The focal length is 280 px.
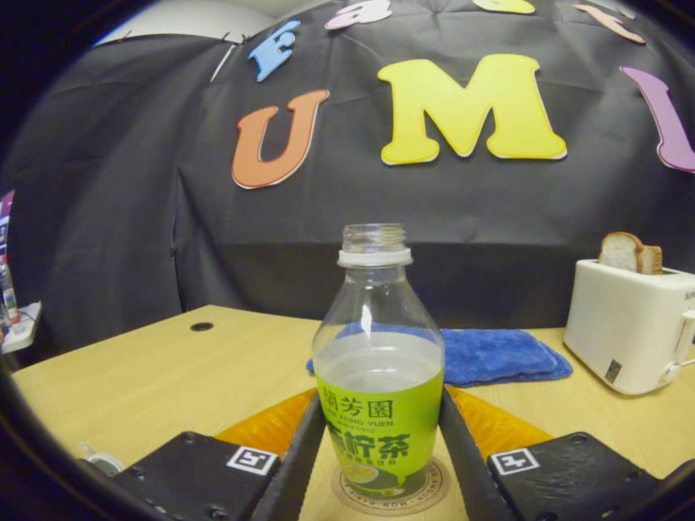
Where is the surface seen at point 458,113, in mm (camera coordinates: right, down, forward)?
(204, -335, 431)

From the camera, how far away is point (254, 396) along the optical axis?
275 mm

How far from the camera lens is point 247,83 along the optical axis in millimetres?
775

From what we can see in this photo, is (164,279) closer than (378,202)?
No

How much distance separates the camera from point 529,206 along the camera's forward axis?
15.08 inches

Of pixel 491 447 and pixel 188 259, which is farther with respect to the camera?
pixel 188 259

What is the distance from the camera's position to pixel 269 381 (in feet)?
1.04

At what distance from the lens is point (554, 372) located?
0.820ft

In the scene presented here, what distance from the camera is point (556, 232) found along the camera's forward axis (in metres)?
0.36

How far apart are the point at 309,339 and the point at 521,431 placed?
0.45 m

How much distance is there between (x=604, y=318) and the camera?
0.23m

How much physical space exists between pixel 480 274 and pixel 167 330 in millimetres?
686

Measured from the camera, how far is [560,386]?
226 millimetres

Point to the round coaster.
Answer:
(393, 507)

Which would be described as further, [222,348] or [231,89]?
[231,89]

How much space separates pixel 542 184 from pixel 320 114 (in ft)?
1.77

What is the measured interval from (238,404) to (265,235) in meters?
0.51

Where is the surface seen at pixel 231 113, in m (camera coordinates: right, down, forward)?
(-0.448, -0.606, 0.798)
